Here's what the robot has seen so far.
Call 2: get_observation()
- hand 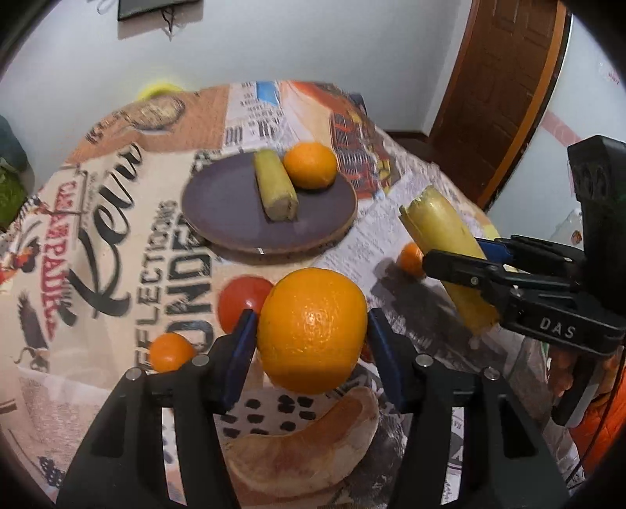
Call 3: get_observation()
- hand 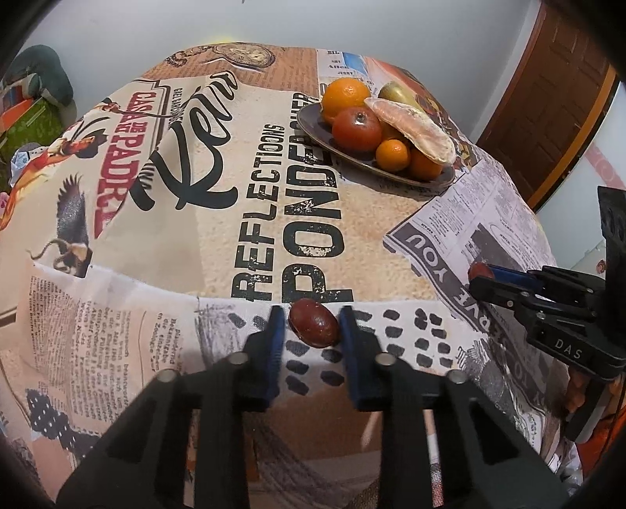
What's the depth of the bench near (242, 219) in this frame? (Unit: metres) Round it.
0.16 m

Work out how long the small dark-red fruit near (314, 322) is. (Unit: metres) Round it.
0.03 m

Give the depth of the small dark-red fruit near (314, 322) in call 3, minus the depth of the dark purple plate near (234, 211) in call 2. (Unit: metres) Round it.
-0.12 m

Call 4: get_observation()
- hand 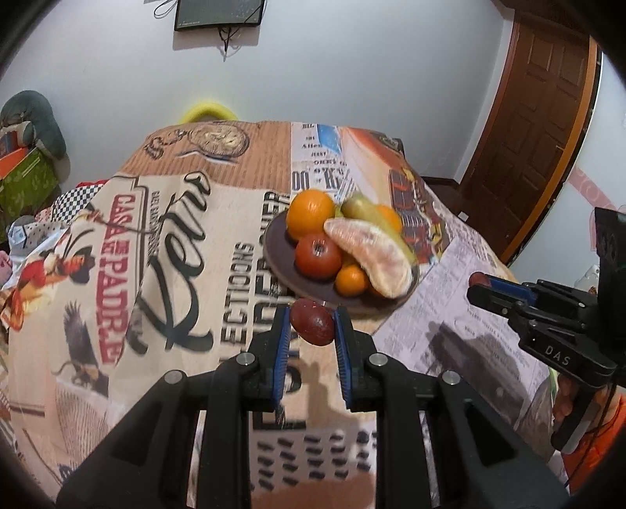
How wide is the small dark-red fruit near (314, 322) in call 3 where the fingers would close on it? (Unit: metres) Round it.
0.02 m

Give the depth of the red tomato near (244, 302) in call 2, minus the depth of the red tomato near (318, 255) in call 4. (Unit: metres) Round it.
-0.09 m

